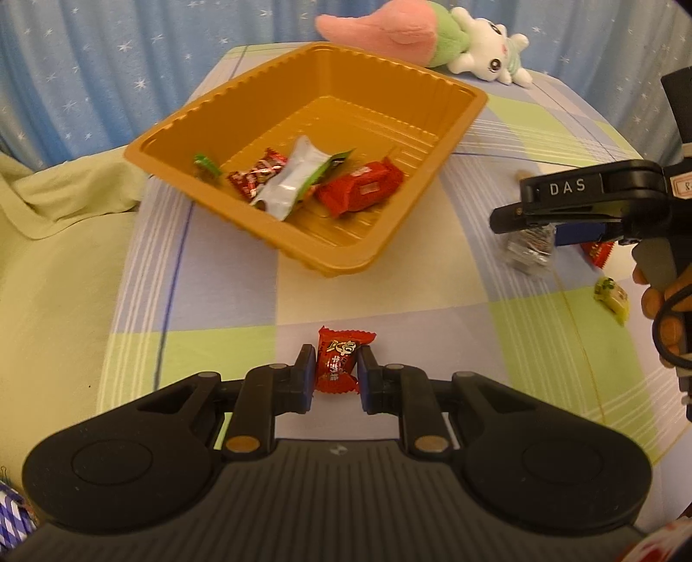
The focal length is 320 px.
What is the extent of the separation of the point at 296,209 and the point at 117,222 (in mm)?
716

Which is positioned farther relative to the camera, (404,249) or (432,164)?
(404,249)

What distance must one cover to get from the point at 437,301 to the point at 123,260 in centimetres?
70.0

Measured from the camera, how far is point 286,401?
0.309 ft

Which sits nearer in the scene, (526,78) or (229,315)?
(229,315)

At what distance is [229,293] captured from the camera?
20.6 cm

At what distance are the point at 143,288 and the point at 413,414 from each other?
0.208 m

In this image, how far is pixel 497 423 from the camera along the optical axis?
0.062 metres

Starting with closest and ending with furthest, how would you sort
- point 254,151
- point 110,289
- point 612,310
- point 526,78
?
point 612,310 < point 254,151 < point 526,78 < point 110,289

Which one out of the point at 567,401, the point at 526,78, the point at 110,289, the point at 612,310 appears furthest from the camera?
the point at 110,289

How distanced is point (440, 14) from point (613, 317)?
47.4cm

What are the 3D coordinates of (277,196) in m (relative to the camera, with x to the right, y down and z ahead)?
(-0.043, -0.054, 0.221)

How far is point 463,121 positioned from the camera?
225mm

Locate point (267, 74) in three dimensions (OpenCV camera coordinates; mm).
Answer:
(-70, -200, 274)

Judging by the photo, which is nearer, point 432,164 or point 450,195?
point 432,164

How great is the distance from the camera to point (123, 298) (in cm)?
19.8

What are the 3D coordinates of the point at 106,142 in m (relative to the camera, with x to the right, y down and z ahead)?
(-0.682, -0.387, 0.713)

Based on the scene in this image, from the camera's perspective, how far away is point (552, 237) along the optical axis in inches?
8.61

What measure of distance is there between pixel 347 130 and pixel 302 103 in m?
0.070

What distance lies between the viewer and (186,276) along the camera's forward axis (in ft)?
0.695

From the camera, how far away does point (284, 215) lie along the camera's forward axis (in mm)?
210

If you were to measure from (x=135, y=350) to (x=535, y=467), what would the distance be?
0.712ft

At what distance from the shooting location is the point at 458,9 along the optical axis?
36.8 cm
